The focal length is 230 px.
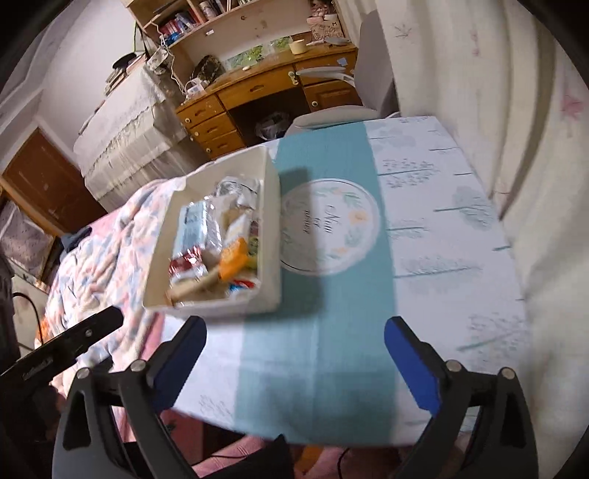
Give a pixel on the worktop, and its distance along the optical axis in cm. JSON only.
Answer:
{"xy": [459, 258], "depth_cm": 27.3}

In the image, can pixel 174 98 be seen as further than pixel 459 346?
Yes

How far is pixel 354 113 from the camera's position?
497 mm

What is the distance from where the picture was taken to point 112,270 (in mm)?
810

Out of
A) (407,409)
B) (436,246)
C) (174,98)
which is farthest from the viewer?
(174,98)

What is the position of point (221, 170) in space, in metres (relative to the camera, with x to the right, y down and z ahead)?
(-0.164, -0.186, 0.456)

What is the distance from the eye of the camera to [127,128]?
114.7 cm

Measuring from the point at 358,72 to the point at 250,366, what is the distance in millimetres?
1042

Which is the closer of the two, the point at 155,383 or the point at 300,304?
the point at 155,383

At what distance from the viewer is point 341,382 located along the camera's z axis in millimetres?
256

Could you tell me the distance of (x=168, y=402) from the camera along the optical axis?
6.7 cm

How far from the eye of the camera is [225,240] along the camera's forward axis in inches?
13.51

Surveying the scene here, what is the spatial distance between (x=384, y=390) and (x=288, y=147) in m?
0.545

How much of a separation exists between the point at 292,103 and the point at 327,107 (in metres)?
0.501

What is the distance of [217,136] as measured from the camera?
1.317 m

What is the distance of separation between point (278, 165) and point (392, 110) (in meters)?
0.410

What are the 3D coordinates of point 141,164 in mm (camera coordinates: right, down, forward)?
(-1205, -703, 1362)

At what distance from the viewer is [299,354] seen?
11.52 inches
